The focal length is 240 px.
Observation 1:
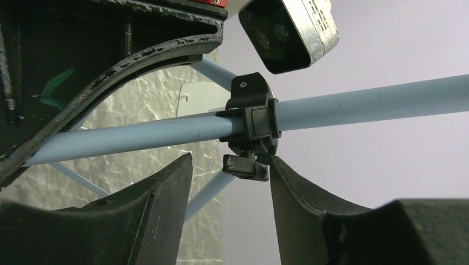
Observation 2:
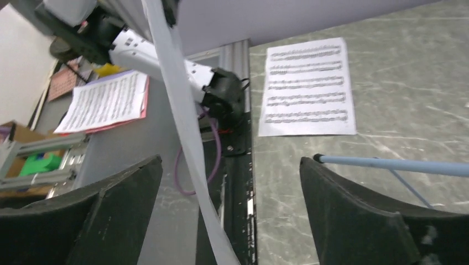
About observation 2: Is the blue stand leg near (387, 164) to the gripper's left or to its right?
Right.

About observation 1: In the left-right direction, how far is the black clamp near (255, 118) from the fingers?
Right 1.5 centimeters.

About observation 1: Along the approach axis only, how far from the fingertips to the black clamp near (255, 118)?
0.8 centimeters.

